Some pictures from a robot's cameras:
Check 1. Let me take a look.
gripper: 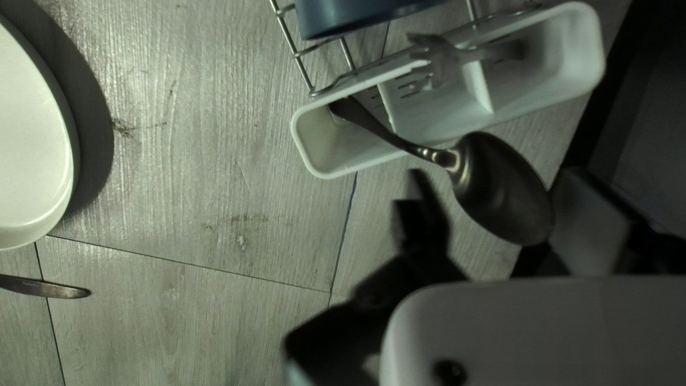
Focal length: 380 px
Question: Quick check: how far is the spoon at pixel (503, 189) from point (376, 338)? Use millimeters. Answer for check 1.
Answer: Roughly 76 millimetres

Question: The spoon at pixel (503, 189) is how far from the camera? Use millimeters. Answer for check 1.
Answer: Roughly 144 millimetres

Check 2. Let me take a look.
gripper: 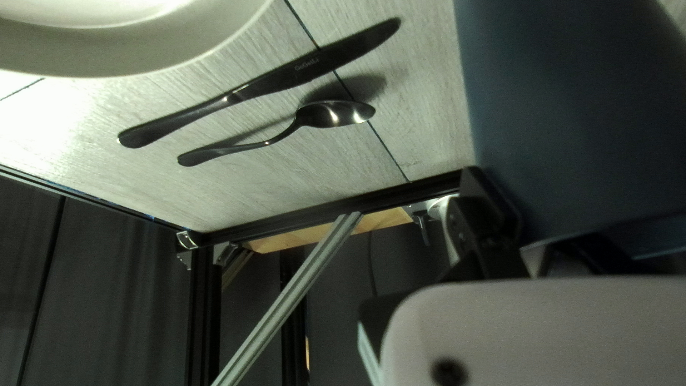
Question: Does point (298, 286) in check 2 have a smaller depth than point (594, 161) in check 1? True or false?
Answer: False

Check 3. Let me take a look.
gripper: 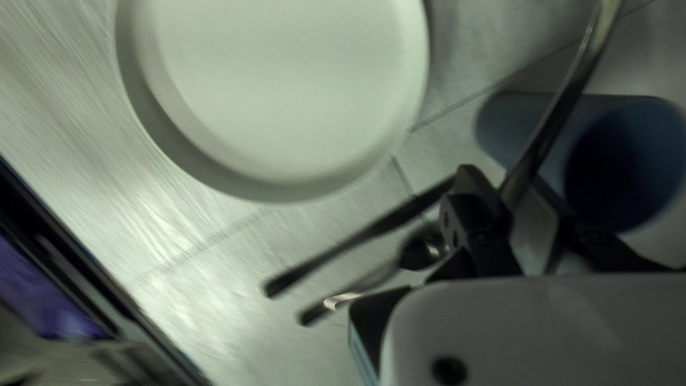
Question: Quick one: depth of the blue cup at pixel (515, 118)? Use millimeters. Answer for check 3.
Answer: Roughly 305 millimetres

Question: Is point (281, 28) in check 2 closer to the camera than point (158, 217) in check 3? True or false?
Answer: True

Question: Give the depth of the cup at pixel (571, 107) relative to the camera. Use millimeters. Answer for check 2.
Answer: Roughly 114 millimetres

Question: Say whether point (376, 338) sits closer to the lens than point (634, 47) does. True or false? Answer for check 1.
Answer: True

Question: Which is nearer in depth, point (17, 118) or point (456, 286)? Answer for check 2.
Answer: Point (456, 286)

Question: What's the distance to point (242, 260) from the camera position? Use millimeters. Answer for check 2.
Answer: Roughly 647 millimetres

